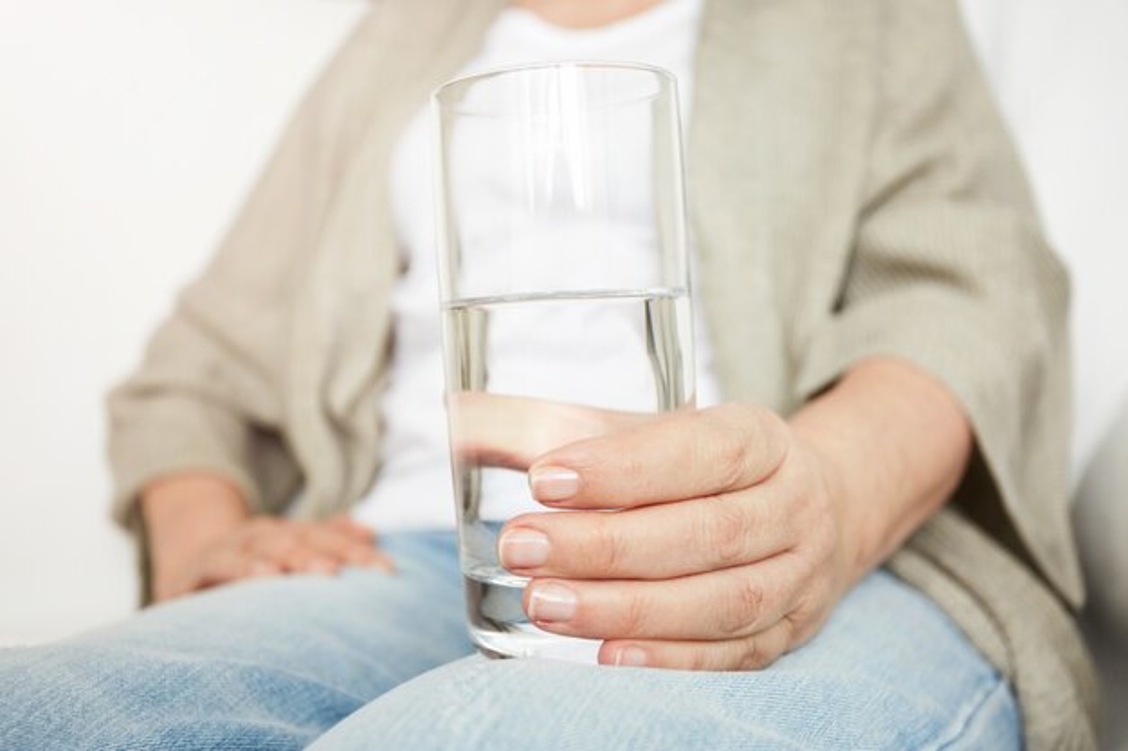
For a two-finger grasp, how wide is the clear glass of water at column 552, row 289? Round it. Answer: about 6 centimeters
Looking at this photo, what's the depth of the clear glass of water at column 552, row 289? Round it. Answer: about 42 centimeters
